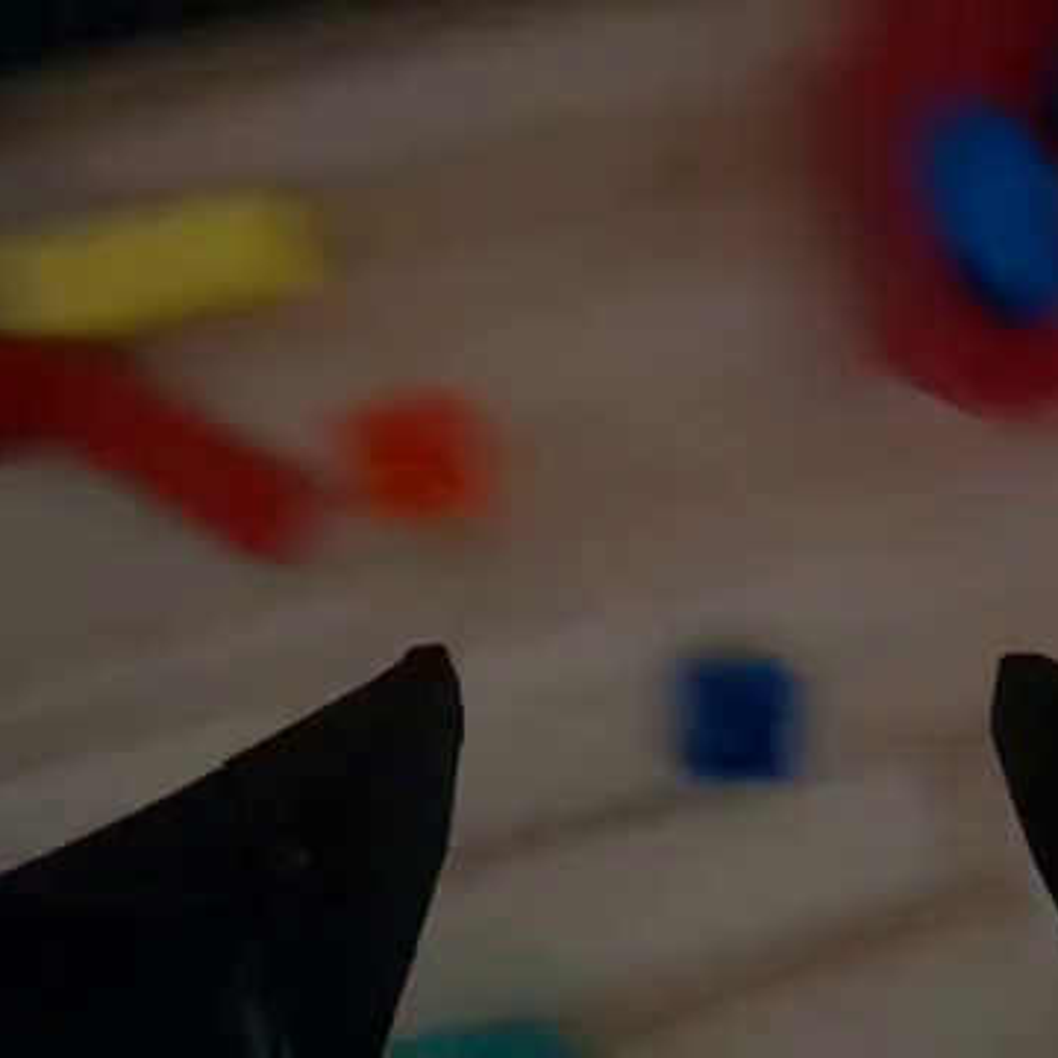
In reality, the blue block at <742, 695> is 3.6 centimetres wide.
